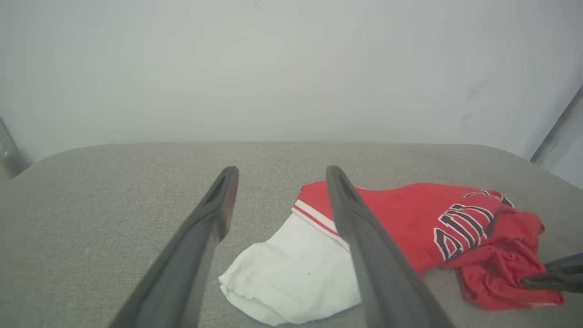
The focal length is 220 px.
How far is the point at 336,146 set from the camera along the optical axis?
18.88 inches

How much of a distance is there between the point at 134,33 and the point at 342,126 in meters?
0.592

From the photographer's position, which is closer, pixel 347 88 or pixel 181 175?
pixel 181 175

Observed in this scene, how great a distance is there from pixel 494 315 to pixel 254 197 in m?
0.287

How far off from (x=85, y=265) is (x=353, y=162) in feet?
1.283

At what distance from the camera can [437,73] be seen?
66.8 cm

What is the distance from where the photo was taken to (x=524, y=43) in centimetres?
66.5

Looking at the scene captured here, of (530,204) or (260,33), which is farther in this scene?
(260,33)

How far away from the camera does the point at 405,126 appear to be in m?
0.747

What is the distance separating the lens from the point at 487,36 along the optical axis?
63.5 centimetres

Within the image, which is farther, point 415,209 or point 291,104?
point 291,104

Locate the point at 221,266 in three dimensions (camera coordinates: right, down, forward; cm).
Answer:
(-6.8, 10.7, 21.5)

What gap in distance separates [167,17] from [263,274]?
565mm

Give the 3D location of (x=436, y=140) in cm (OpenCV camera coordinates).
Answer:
(53.6, -6.3, 80.1)

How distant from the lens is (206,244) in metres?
0.069

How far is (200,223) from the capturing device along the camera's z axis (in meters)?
0.072

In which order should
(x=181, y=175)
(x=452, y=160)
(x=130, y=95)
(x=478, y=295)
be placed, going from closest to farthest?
(x=478, y=295)
(x=181, y=175)
(x=452, y=160)
(x=130, y=95)

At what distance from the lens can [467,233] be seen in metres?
0.215

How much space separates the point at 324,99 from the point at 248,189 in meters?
0.427

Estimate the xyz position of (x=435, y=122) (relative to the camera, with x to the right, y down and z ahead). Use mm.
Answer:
(506, -122, 761)

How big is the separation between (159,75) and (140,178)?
1.114 feet

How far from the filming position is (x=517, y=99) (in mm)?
775

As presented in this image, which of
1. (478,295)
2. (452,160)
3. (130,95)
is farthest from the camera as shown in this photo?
(130,95)
